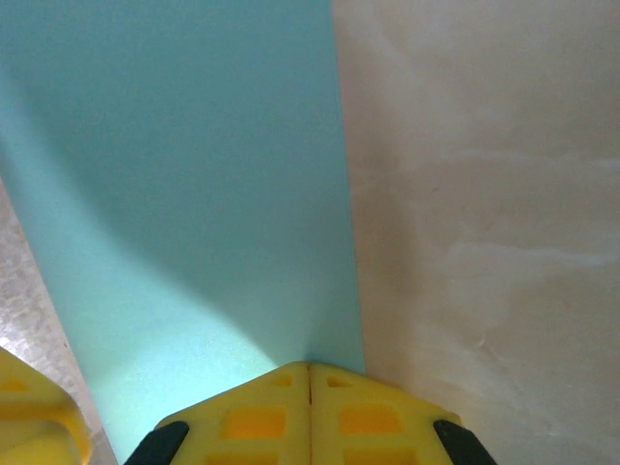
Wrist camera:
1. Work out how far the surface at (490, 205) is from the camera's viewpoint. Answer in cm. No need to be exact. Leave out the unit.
5
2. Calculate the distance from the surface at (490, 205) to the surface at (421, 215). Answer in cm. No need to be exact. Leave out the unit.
1
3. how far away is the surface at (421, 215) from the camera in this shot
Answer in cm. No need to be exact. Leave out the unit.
6
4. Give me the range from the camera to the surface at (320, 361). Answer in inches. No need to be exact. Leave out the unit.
3
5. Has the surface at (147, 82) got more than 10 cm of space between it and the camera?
No
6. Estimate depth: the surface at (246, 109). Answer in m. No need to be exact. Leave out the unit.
0.07
